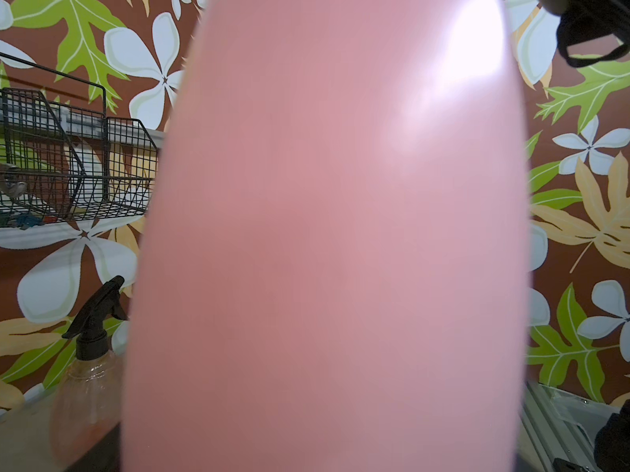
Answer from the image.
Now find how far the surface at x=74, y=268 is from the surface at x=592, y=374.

about 98.6 cm

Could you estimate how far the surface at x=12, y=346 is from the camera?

about 36.3 cm

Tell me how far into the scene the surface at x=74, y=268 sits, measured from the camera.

about 42.5 cm

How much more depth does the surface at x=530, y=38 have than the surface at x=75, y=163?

about 10.3 cm

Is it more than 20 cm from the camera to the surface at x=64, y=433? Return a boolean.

true

